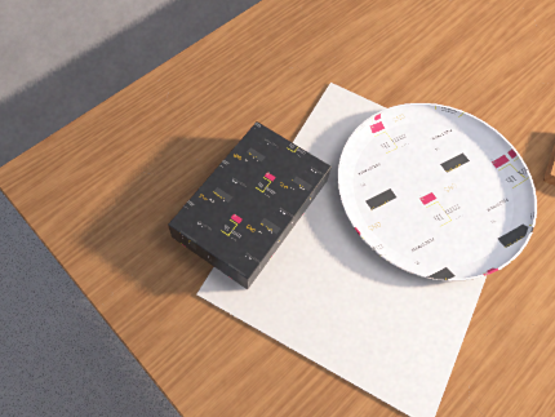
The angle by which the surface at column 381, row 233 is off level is 2 deg.
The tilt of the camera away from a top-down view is 26 deg.
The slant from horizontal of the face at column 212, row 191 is 0 deg.
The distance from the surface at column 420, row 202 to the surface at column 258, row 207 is 19 centimetres.
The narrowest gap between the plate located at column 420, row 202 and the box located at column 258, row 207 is 1 centimetre.
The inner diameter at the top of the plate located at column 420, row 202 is 22 centimetres.
